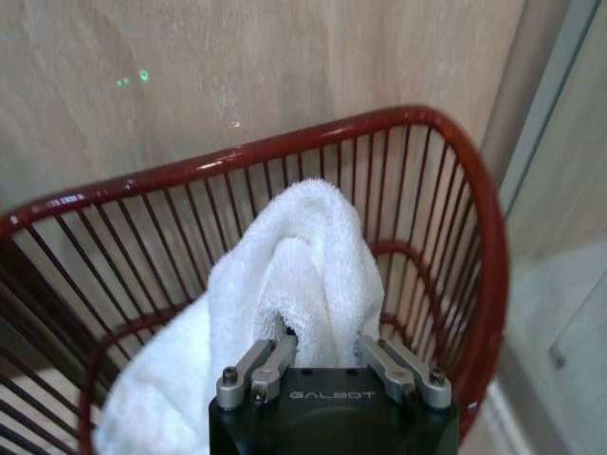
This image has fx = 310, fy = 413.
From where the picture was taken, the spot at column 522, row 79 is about 0.306 metres away.
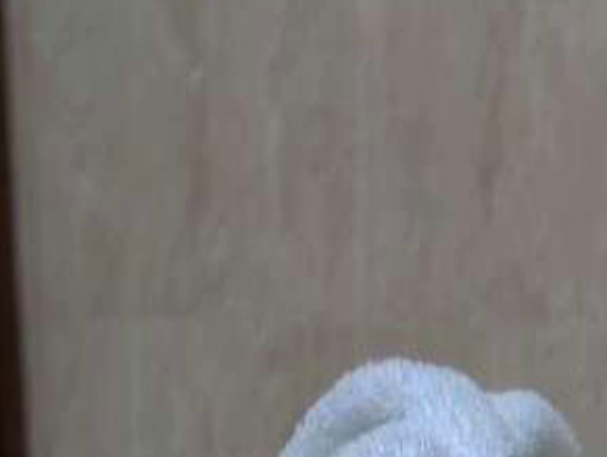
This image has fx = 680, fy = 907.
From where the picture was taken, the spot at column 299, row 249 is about 0.388 metres away.
